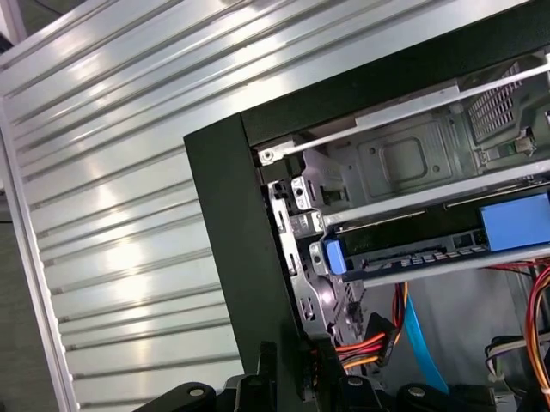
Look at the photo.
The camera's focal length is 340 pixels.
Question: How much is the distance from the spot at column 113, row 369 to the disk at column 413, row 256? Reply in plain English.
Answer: Just about 417 mm.

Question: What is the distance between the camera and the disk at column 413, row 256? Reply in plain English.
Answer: About 166 mm from the camera.

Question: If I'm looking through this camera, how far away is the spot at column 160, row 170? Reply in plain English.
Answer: It's roughly 391 mm from the lens.

